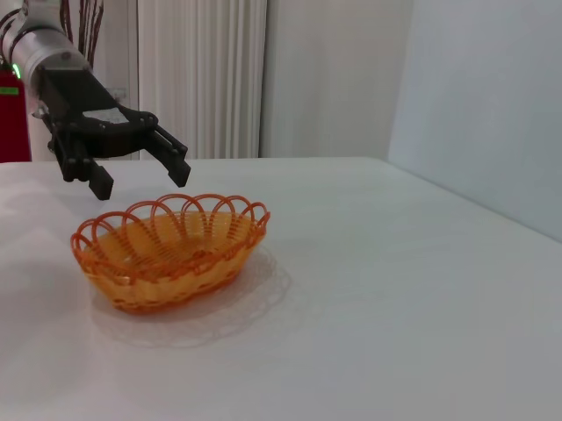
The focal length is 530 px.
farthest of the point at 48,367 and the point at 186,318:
the point at 186,318
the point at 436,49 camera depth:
791 millimeters
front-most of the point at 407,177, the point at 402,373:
the point at 402,373
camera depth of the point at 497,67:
679 millimeters
